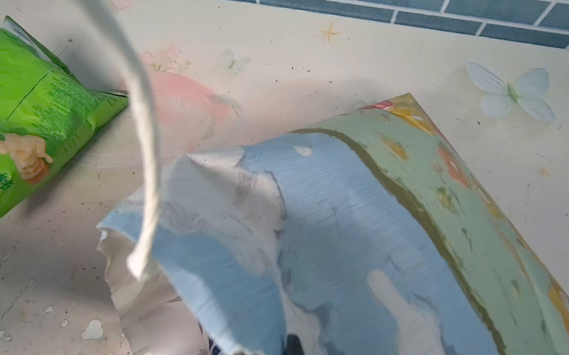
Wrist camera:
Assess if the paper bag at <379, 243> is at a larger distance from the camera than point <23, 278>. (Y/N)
N

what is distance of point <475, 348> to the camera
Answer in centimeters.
14.2cm

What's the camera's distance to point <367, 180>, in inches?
6.5in

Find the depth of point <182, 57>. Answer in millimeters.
447mm

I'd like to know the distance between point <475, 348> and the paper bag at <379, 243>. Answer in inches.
2.4in

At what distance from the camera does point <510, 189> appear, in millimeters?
359mm

